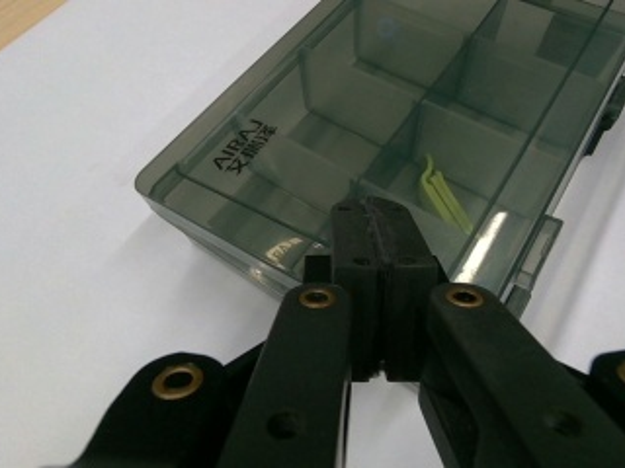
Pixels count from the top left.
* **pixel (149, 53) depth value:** 26.5 cm
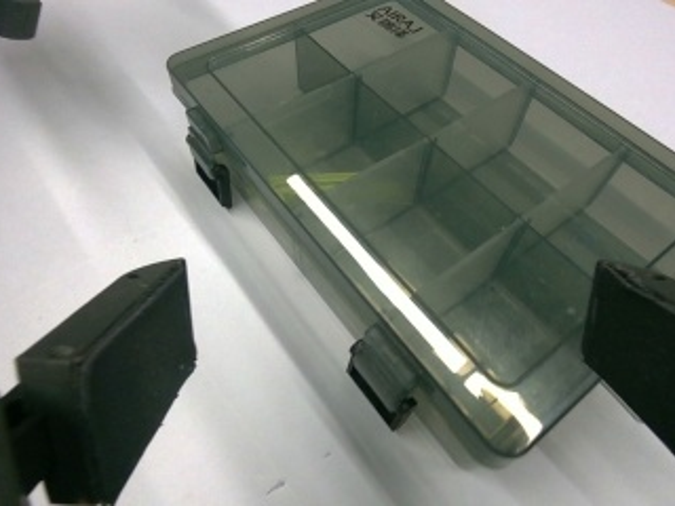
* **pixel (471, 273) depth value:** 16.1 cm
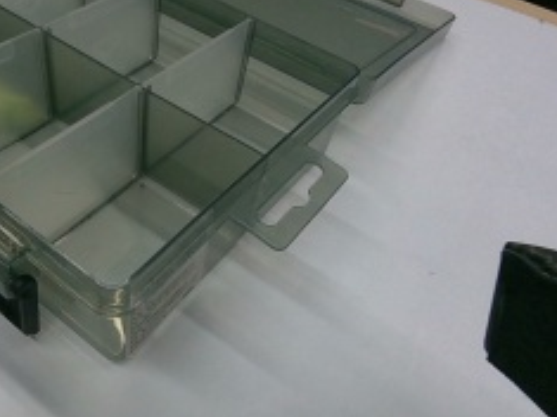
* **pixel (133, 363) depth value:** 14.2 cm
